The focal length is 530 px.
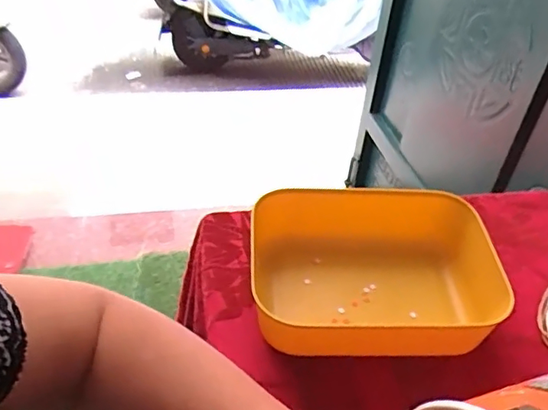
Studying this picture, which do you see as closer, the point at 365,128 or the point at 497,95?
the point at 497,95

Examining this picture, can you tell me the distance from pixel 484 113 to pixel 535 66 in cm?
14.1

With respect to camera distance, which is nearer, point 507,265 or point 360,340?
point 360,340

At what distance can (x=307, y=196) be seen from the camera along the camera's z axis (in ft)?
1.515

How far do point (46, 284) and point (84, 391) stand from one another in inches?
3.01

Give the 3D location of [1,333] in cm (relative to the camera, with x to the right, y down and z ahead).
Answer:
(-13.9, 6.6, 27.3)

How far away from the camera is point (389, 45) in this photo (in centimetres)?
124.7

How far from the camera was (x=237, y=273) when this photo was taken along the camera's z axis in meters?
0.462

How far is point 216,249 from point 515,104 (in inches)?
23.99

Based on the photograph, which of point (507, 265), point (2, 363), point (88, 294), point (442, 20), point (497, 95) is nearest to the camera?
point (2, 363)

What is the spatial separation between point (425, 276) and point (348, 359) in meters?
0.113

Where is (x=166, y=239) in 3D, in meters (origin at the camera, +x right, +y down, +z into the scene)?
(-0.343, 0.111, 1.707)

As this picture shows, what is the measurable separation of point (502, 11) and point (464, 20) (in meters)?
0.118

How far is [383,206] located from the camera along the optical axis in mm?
468

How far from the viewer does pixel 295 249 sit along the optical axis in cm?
47.3

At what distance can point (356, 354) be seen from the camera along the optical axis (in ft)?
1.304

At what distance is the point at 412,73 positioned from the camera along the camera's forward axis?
1.223m

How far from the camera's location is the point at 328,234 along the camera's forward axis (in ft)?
1.561

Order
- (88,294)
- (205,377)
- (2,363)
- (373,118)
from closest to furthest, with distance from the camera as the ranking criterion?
(2,363) → (205,377) → (88,294) → (373,118)

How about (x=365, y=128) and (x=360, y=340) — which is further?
(x=365, y=128)

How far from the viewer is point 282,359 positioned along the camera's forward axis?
0.411m

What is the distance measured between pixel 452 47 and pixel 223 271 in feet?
2.456

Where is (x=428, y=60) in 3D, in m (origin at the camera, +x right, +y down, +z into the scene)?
(0.336, -0.313, 1.159)
